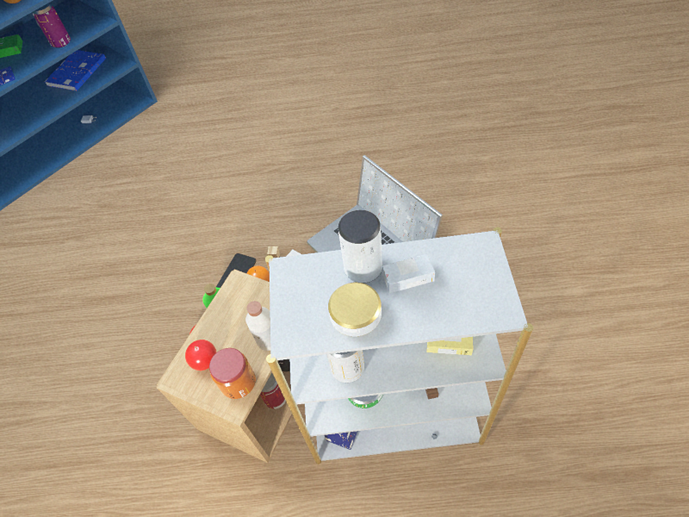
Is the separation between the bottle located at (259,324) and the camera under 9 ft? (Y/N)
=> Y
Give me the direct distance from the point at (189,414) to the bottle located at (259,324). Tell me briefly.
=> About 1.1 ft apart.
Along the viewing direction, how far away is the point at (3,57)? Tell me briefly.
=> The depth is 6.1 ft.
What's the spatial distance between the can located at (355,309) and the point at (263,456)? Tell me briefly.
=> I'd say 2.1 ft.
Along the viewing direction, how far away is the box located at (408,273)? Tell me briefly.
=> It's roughly 3.0 ft from the lens.
